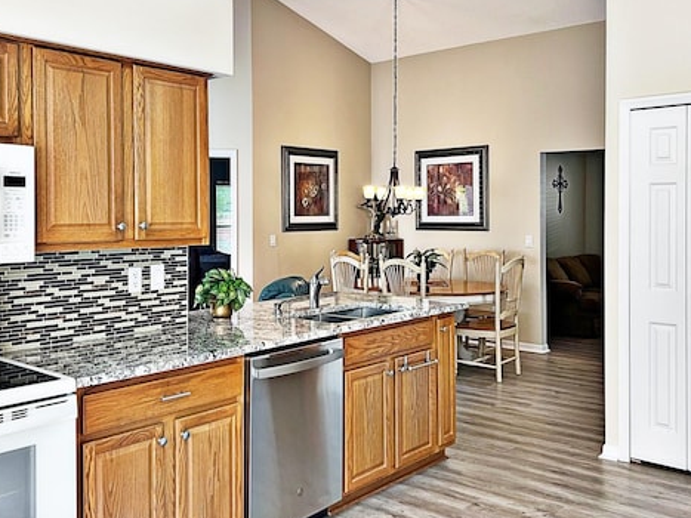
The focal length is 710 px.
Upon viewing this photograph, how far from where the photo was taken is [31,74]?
7.96 feet

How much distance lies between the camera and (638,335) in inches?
167

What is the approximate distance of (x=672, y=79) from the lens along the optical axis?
400 cm

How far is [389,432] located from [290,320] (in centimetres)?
80

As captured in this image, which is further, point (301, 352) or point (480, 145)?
point (480, 145)

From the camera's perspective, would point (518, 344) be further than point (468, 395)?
Yes

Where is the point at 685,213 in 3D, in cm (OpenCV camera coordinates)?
(189, -26, 402)

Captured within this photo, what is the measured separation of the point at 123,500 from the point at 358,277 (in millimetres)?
4619

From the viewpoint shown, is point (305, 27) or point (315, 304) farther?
point (305, 27)

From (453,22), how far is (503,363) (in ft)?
11.5

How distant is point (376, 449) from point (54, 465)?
181 centimetres

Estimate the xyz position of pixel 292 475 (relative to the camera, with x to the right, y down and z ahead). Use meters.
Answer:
(-0.23, 0.94, 3.11)

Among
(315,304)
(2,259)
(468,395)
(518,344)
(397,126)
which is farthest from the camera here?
(397,126)

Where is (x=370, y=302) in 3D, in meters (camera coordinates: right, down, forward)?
(0.14, 0.25, 4.10)

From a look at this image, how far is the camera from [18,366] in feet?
7.82

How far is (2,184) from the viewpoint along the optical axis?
2253 millimetres

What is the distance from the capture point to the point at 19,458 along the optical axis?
2100mm

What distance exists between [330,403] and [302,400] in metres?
0.19

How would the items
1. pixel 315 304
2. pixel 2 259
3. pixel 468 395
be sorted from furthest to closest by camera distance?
pixel 468 395
pixel 315 304
pixel 2 259

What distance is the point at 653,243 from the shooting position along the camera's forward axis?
4.14m

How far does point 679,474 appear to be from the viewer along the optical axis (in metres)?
4.11

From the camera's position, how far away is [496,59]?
297 inches

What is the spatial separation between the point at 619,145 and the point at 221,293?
2507 mm
